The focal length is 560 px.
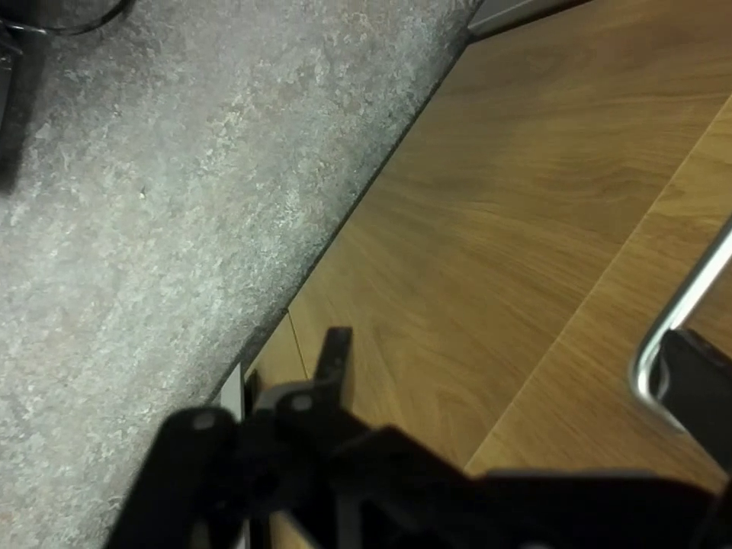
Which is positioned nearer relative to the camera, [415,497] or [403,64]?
[415,497]

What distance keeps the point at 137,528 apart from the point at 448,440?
257 mm

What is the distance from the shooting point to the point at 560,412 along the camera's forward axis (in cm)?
25.7

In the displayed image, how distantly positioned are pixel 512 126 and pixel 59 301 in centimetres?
69.1

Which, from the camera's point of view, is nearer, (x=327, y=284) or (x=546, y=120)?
(x=546, y=120)

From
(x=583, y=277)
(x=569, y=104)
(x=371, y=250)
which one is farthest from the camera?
(x=371, y=250)

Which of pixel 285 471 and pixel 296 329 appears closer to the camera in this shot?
pixel 285 471

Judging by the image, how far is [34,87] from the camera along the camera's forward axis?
2.520 feet

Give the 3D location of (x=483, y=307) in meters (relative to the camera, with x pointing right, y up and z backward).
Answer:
(0.078, -0.022, -0.368)

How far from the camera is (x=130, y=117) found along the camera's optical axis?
798 mm

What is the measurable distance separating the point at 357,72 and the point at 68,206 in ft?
1.50

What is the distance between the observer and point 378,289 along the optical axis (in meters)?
0.55

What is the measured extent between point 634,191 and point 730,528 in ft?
0.87

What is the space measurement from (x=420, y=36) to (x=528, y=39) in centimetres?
30.7

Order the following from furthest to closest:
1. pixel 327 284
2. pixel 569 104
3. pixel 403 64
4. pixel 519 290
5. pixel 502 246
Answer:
pixel 403 64 → pixel 327 284 → pixel 569 104 → pixel 502 246 → pixel 519 290

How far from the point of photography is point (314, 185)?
0.87 m

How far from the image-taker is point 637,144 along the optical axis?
32.5 centimetres

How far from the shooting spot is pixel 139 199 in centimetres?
82.5

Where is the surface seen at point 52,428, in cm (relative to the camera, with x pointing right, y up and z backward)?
(-47.7, -23.6, -87.7)

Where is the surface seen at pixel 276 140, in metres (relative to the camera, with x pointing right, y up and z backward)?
(-0.133, 0.201, -0.845)

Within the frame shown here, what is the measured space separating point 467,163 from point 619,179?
0.22 m

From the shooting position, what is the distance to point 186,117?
81.2 centimetres

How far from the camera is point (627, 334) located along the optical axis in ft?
0.82
